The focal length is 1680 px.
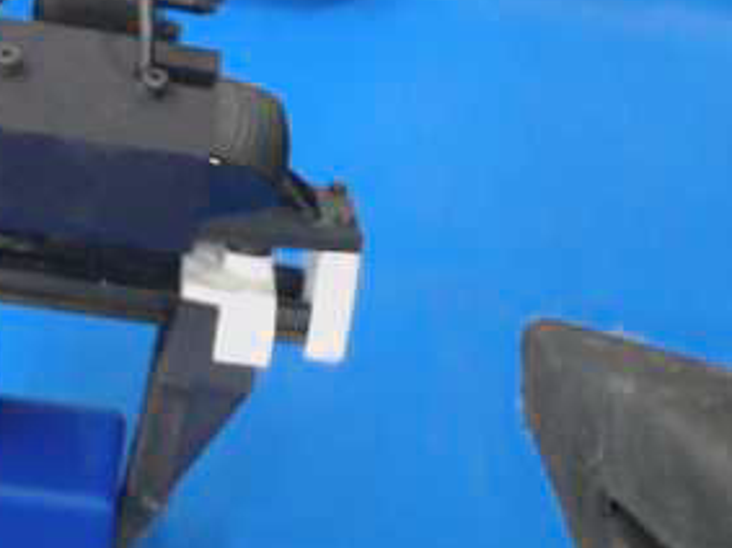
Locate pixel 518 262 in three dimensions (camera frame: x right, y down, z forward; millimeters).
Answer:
(56, -4, 620)

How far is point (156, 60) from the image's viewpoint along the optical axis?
1.131 feet

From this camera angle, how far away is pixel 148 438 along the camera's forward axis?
414 mm

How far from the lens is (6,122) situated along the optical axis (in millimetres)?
332

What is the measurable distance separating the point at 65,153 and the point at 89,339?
0.696 feet

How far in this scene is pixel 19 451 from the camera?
437mm

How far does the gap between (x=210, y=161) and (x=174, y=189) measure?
0.012m

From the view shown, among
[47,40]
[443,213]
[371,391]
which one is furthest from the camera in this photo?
[443,213]

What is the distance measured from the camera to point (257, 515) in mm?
501

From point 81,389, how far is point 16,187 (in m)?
0.188

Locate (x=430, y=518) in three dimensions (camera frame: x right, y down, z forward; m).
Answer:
(0.020, 0.075, 0.516)

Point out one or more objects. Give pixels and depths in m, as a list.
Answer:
- block (40, 500): 0.431 m

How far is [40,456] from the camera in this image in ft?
1.434

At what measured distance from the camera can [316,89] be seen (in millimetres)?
678

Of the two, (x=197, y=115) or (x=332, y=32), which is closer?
(x=197, y=115)

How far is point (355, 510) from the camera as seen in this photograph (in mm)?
512

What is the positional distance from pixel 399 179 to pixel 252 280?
10.11 inches

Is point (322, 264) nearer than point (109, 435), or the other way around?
point (322, 264)
